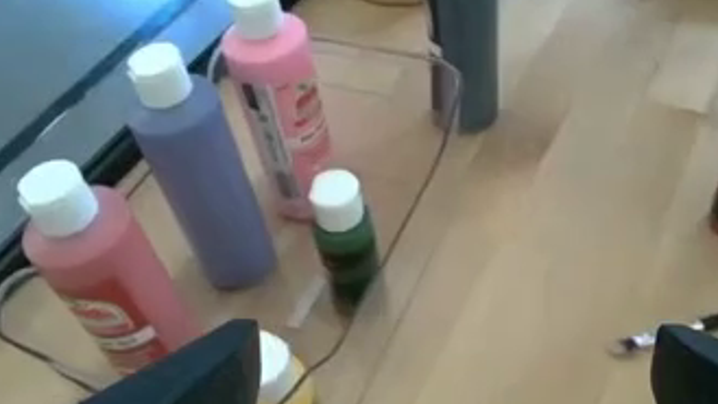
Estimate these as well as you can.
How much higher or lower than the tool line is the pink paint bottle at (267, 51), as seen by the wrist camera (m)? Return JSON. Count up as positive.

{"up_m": 0.015}

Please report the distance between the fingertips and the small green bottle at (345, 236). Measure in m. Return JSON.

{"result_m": 0.272}

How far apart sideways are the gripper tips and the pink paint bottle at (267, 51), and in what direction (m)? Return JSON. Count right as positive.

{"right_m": -0.078}

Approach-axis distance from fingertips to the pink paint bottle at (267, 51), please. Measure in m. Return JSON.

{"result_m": 0.305}

